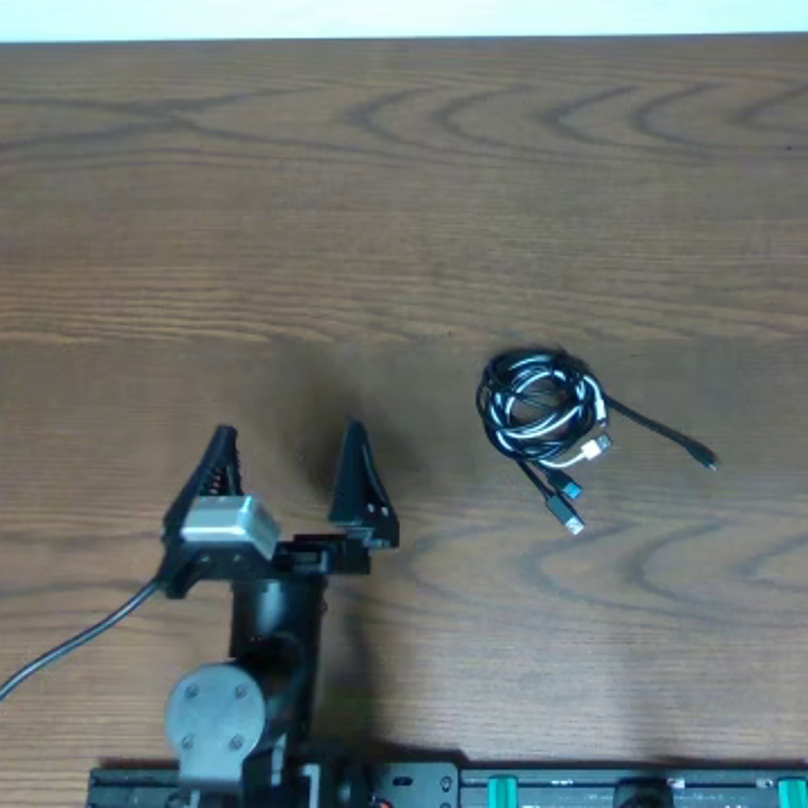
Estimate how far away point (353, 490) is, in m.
0.645
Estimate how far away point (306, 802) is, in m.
0.621
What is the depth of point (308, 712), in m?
0.647
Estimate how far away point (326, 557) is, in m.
0.633
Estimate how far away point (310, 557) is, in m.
0.641
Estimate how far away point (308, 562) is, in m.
0.641
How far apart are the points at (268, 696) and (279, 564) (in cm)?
9.5
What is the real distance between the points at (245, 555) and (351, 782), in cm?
18.2
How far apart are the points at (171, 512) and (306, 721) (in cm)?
15.9
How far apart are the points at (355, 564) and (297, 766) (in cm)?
12.9
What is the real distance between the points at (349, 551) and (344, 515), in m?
0.049
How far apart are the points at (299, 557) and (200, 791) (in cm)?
14.7
